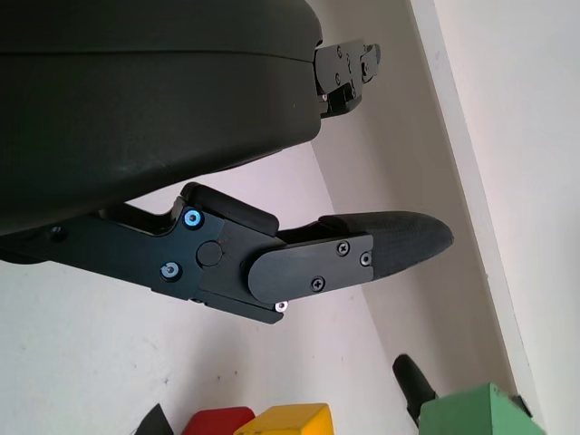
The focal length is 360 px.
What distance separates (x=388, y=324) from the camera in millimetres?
594

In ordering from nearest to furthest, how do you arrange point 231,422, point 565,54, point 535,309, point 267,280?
point 267,280 < point 231,422 < point 565,54 < point 535,309

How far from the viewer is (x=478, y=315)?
21.85 inches

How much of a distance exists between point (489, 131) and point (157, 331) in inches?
18.28

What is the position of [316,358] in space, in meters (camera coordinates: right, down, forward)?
(0.029, 0.153, 0.375)

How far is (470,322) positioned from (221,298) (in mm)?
592

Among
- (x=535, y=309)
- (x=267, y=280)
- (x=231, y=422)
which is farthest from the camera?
(x=535, y=309)

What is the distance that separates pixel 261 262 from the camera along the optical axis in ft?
0.273

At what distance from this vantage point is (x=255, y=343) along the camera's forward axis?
0.296m

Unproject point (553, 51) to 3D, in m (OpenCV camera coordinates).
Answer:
(0.325, -0.200, 0.434)

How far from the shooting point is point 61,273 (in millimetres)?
177

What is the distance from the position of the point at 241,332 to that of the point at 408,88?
0.368 metres

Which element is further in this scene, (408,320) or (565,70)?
(408,320)

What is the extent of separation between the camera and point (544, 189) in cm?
48.7

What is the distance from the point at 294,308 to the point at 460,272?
0.308m

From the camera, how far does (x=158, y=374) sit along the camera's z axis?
0.210 metres

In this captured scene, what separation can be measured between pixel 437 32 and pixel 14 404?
0.493m

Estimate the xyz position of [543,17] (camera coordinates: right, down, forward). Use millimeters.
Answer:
(305, -236, 423)

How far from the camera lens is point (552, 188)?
486 millimetres

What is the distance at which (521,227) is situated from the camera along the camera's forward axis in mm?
506

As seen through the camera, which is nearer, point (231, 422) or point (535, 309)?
point (231, 422)

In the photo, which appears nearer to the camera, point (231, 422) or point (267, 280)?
point (267, 280)

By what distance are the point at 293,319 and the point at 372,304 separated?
0.266m
